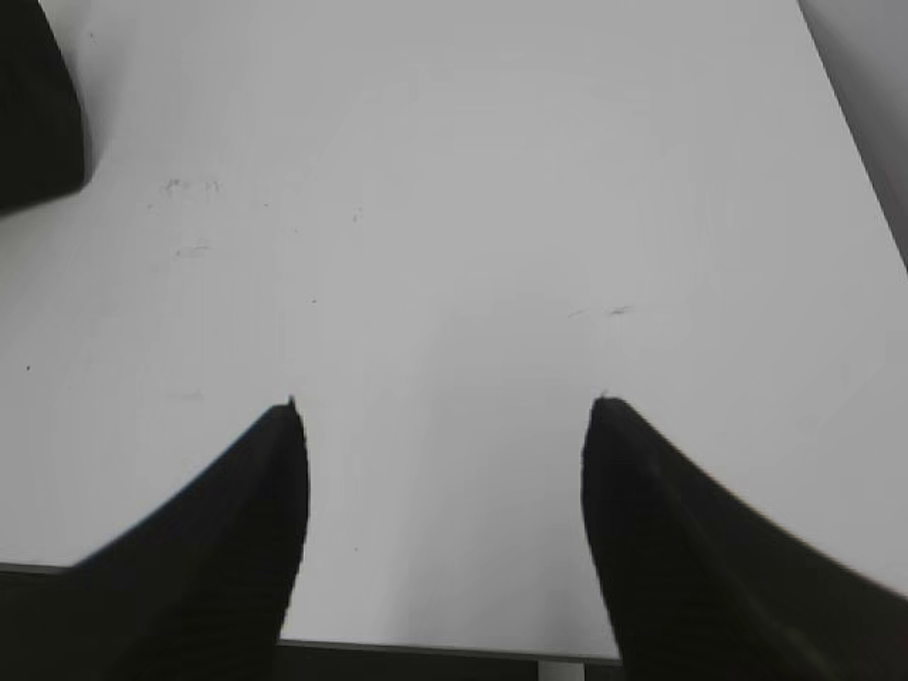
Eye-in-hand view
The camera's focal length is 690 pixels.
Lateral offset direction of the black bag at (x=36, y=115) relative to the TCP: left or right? Left.
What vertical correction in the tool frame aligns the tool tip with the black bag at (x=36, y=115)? 1.2 cm up.
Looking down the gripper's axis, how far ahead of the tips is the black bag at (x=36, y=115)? About 31.3 cm.
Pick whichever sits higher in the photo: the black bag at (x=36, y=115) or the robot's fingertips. The black bag at (x=36, y=115).
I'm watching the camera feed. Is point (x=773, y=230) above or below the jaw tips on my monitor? Above.
